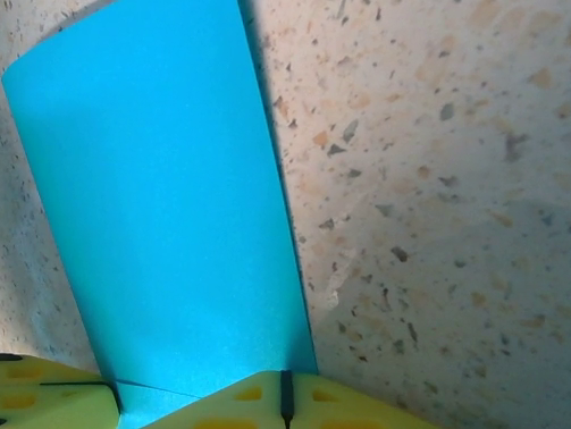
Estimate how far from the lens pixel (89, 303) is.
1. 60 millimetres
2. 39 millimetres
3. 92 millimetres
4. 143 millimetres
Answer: 4
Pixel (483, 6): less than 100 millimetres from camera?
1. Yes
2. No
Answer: 1
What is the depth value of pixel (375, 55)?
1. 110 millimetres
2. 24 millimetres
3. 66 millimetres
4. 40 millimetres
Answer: 3
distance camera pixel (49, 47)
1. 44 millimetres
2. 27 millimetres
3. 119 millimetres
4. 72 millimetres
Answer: 3
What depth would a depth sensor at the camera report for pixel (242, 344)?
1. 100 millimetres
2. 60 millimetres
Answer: 1
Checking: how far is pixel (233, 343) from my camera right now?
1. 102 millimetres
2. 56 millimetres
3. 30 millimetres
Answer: 1
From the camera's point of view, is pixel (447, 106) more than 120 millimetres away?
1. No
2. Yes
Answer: 1
